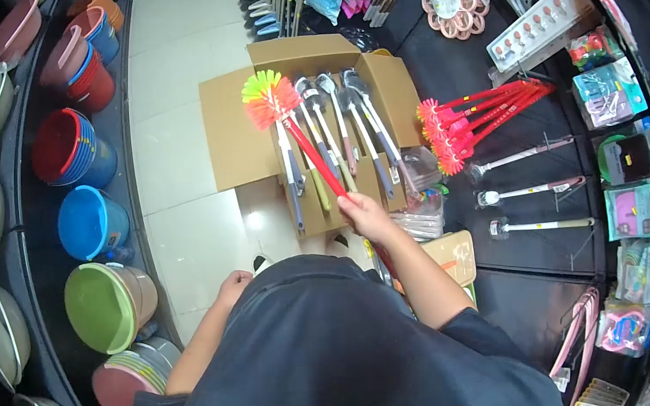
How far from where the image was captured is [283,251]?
1381 millimetres

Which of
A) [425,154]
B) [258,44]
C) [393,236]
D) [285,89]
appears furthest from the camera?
[425,154]

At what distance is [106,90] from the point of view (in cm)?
98.6

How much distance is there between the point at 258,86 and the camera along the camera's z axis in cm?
39.5

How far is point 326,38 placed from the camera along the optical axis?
3.188 feet

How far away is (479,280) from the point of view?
1144mm

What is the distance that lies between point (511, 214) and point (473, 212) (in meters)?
0.233

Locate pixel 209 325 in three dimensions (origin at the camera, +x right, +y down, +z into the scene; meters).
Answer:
(-0.221, 0.240, 0.445)

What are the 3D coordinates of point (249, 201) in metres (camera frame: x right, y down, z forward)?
(-0.405, -0.009, 1.398)

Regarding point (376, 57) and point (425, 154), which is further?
point (425, 154)

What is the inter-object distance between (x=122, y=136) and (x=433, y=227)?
5.422 ft

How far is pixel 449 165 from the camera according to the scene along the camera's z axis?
0.854 m

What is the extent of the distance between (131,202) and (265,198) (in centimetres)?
73.9

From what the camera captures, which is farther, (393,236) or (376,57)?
(376,57)

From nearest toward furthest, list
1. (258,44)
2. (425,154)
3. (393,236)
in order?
(393,236), (258,44), (425,154)

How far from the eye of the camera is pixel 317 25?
1271mm

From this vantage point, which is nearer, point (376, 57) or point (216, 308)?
point (216, 308)

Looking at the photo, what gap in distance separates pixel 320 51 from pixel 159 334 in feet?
4.899

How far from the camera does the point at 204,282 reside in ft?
4.171

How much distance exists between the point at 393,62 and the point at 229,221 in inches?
43.62

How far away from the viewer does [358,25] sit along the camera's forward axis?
1.179m

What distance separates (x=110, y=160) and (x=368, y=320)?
1.382m

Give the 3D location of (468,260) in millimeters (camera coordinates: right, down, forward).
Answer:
(672, 262, 1098)
